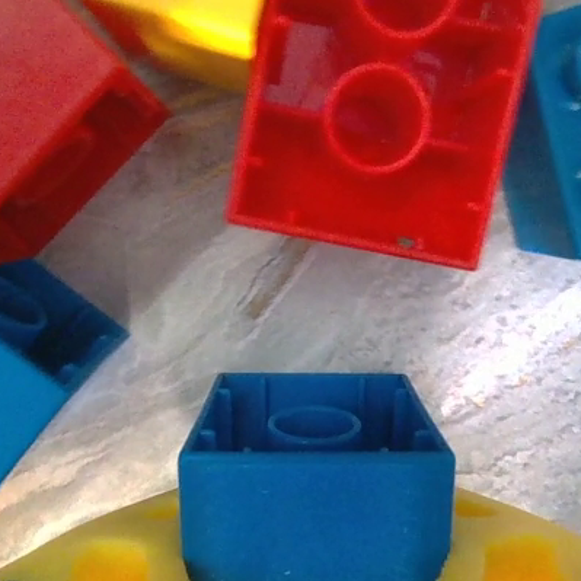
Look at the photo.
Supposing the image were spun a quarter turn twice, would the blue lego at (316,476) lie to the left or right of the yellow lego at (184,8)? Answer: Left
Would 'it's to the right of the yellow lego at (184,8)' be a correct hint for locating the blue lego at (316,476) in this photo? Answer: Yes
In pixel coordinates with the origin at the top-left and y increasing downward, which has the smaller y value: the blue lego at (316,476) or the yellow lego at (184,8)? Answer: The yellow lego
